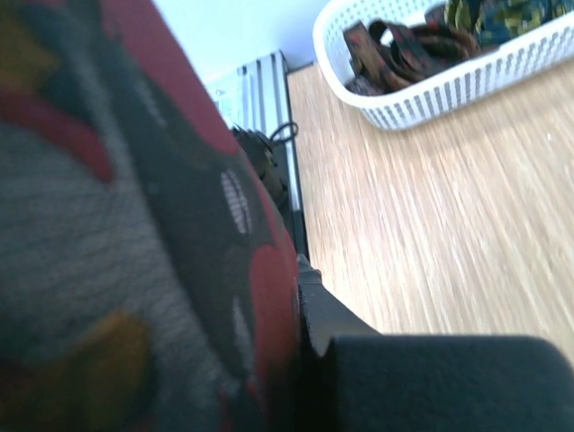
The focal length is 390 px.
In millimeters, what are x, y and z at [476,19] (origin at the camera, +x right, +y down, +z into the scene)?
(256, -265, 514)

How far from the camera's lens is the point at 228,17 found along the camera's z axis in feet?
2.093

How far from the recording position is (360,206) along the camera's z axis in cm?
48.7

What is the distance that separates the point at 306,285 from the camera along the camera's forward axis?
0.109 m

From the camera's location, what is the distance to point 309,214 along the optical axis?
0.515 meters

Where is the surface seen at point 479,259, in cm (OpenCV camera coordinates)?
(19.9, 4.5, 39.7)

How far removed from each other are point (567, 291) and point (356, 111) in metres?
0.342

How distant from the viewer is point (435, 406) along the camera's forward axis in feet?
0.097

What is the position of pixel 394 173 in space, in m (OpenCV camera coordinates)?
(0.135, -0.054, 0.487)

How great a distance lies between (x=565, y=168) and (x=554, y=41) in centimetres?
13.6

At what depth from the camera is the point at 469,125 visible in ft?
1.544

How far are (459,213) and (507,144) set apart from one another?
0.329 ft

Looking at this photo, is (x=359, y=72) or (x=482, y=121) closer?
(x=482, y=121)

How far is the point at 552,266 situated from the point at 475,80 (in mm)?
216

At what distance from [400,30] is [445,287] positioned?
323 mm

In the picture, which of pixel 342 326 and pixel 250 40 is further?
pixel 250 40

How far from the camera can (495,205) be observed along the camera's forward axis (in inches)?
16.30

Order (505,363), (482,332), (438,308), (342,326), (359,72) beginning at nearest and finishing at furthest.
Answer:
(505,363)
(342,326)
(482,332)
(438,308)
(359,72)

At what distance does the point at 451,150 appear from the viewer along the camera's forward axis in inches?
18.34

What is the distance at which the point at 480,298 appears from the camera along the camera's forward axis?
38.0 centimetres

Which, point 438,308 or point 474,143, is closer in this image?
point 438,308

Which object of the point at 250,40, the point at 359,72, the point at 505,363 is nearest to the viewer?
the point at 505,363

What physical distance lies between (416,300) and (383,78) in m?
0.271
